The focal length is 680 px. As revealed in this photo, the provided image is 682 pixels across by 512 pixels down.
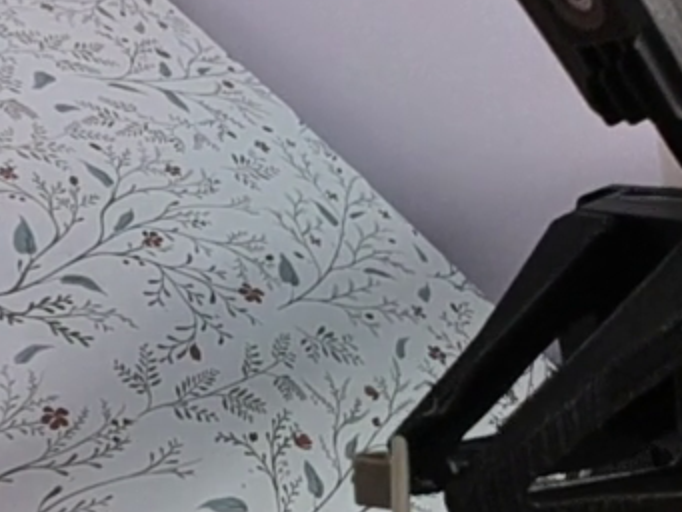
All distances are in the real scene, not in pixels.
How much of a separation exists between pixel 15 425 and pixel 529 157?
54.2 cm

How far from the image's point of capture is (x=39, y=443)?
0.937 feet

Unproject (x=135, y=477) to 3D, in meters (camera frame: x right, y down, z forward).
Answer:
(-0.099, 0.103, 0.303)

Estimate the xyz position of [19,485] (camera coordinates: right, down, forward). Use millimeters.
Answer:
(-143, 97, 265)

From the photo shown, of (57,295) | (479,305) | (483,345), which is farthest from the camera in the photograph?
(479,305)

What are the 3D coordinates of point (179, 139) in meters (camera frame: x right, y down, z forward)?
(-0.134, -0.097, 0.550)

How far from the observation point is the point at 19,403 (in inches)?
11.63

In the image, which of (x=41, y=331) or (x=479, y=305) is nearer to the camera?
(x=41, y=331)

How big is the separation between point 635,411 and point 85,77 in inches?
20.39

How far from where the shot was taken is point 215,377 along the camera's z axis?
1.250 feet

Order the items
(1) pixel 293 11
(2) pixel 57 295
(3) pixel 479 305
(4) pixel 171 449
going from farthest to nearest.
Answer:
(1) pixel 293 11, (3) pixel 479 305, (2) pixel 57 295, (4) pixel 171 449

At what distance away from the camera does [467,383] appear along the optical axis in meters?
0.139

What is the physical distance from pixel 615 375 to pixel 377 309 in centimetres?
41.2

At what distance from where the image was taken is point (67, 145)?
0.460m

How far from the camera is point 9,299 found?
33.6 cm

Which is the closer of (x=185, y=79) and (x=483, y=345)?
(x=483, y=345)

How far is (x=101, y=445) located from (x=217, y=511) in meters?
0.065

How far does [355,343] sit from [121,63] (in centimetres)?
33.9

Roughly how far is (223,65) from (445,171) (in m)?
0.264

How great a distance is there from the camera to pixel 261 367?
0.409 metres

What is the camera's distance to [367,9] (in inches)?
28.14

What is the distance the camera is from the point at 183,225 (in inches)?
18.46
